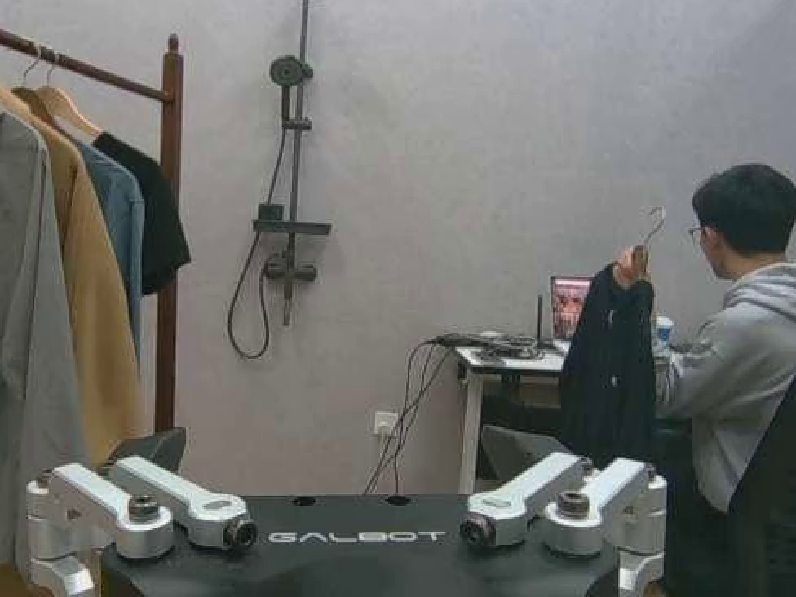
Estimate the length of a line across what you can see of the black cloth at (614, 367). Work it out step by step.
Real span ≈ 20.0 cm
Edge pixels: (563, 367), (653, 367)
Apparent span = 653 - 563 = 90 px
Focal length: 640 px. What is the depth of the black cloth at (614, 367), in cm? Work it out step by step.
Distance = focal length · real span / apparent span = 640 · 20.0 / 90 = 142.2 cm
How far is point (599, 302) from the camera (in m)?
1.462
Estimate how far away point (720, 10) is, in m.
2.293
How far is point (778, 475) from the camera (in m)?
1.185
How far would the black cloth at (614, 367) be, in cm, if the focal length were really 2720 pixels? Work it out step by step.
Distance = focal length · real span / apparent span = 2720 · 20.0 / 90 = 604.4 cm
